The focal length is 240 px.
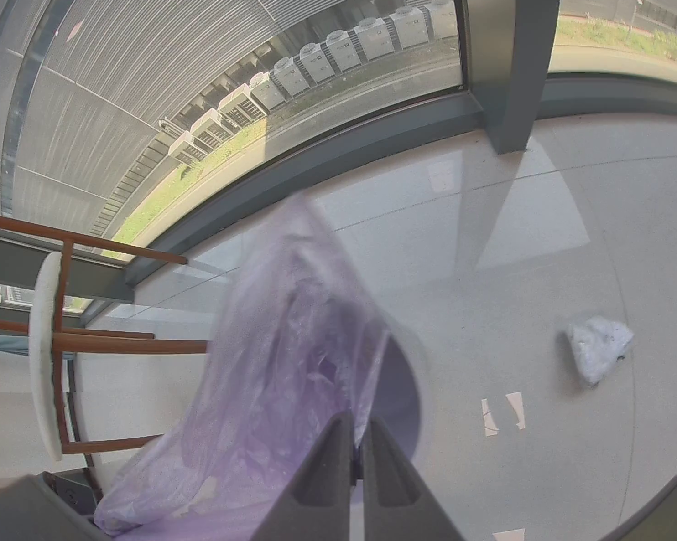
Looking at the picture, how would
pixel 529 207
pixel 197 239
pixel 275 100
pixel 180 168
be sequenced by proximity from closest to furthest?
pixel 529 207
pixel 275 100
pixel 180 168
pixel 197 239

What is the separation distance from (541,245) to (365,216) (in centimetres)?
34.3

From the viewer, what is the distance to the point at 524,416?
277mm

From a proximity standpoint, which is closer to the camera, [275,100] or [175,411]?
[275,100]

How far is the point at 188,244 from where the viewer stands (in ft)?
2.346

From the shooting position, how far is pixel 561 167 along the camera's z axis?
13.10 inches

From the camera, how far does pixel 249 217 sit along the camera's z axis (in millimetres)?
640

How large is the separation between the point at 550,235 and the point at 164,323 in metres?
1.114

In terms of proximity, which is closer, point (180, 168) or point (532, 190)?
point (532, 190)

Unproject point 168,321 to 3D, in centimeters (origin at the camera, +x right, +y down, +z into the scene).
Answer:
(-60.4, 16.4, 72.9)

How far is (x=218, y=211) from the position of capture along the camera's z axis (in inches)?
24.98

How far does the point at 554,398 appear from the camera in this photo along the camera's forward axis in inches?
10.29

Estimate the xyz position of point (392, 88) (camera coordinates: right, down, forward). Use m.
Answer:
(0.104, -0.381, 0.421)

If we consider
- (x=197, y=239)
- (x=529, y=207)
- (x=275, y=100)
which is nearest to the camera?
(x=529, y=207)

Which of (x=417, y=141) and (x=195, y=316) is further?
(x=195, y=316)

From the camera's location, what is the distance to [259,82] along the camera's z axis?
38.9 centimetres

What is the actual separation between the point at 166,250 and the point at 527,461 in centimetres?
111.6

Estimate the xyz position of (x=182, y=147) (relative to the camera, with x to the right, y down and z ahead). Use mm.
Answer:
(-383, -304, 497)

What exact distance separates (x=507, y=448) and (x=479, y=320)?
0.765 ft

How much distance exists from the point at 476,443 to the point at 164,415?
0.974m

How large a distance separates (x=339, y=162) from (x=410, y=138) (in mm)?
162

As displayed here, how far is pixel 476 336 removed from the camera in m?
0.350

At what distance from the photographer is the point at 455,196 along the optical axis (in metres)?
0.420
